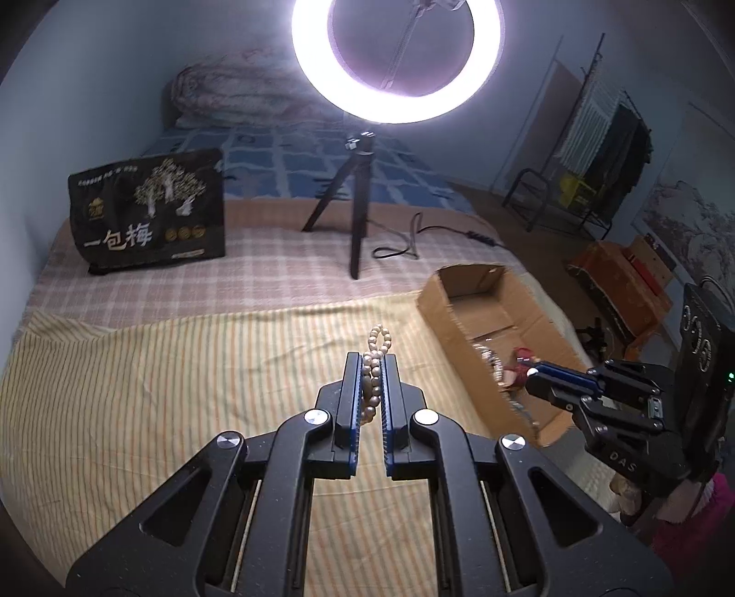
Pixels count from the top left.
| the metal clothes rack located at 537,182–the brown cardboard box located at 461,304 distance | 83.1 in |
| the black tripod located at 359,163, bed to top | 6.9 in |
